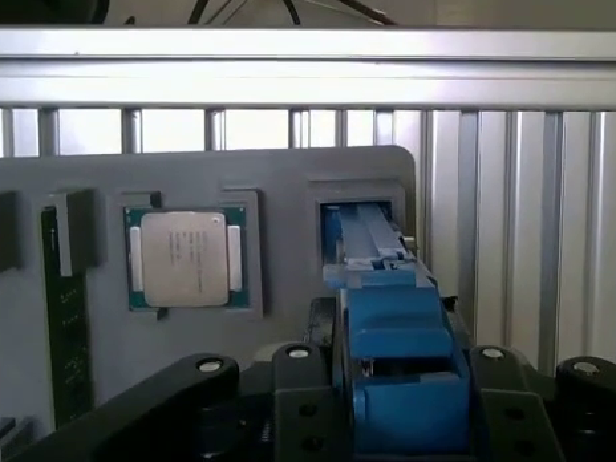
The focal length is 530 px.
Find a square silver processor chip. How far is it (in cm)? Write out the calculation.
Pixel: (183, 243)
Opposite edges: (185, 211), (185, 306)
Apparent size = 306 − 211 = 95 px
Real size ≈ 4.3 cm
Depth = focal length × real size / apparent size = 530 × 4.3 / 95 = 24.0 cm
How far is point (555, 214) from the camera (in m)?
0.255
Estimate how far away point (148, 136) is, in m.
0.249
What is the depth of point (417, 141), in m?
0.252
